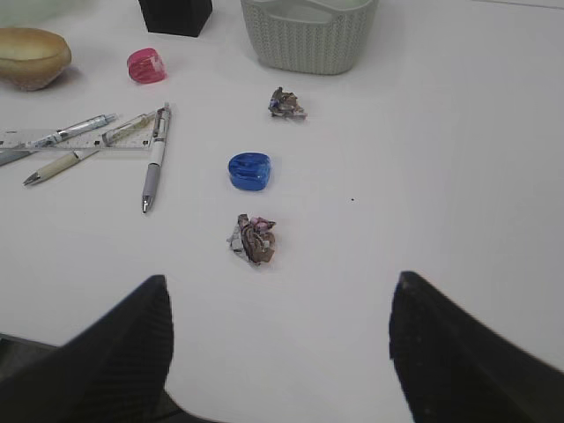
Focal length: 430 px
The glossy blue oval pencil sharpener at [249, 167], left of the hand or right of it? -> Left
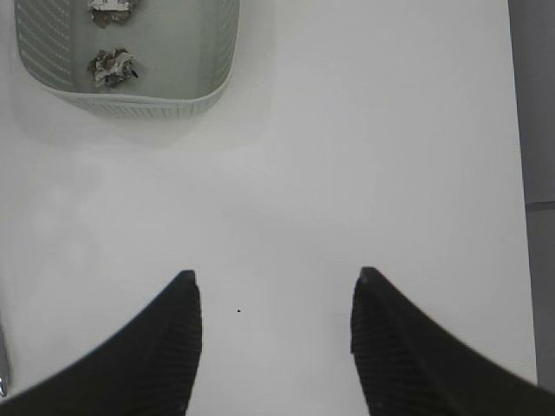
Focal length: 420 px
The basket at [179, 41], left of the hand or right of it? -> Left
